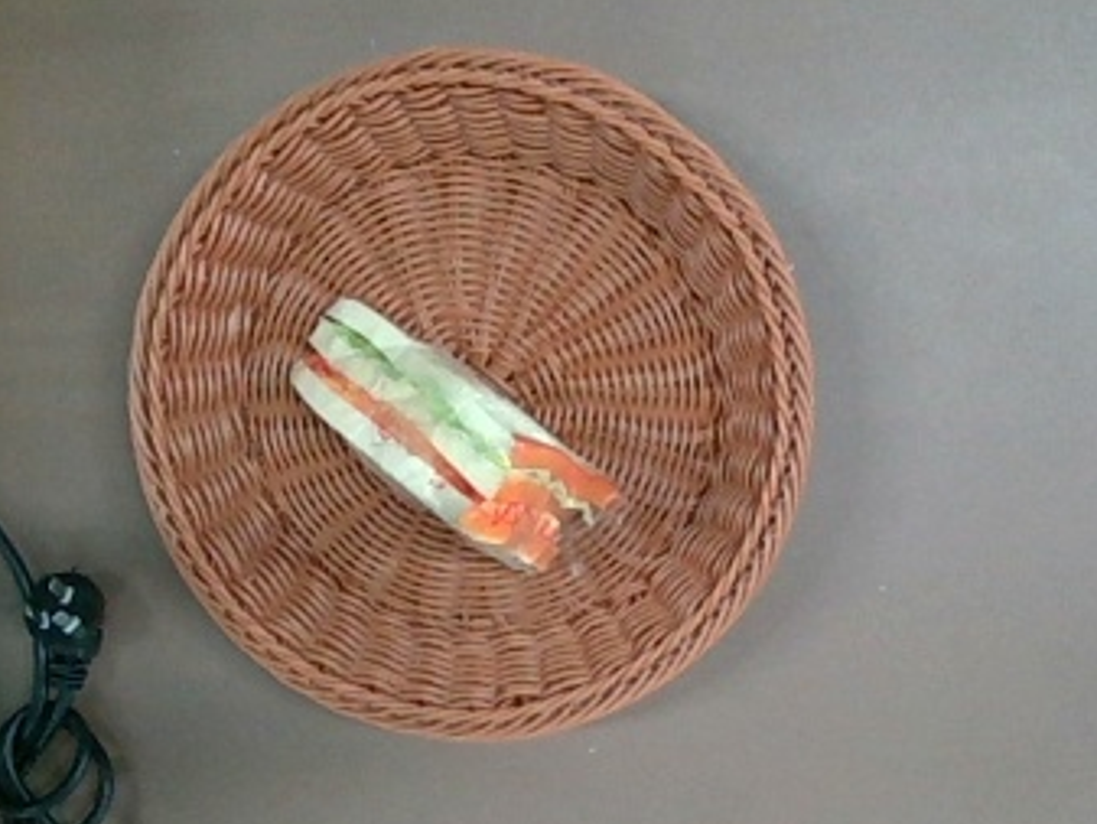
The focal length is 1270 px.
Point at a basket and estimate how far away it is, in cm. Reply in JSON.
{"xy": [506, 200], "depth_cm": 56.2}
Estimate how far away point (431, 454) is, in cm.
49.6
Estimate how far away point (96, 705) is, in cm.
62.5
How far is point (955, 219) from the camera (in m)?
0.57
